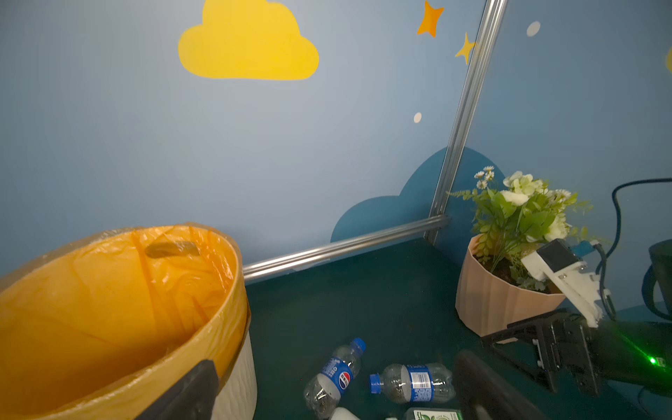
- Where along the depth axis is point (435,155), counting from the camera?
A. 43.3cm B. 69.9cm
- B
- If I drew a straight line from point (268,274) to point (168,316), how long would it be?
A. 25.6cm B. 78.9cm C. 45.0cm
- A
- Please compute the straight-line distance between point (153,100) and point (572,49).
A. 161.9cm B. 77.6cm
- B
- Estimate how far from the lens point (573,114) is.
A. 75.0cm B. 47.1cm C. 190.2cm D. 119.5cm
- B
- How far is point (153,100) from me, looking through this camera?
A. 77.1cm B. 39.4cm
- B
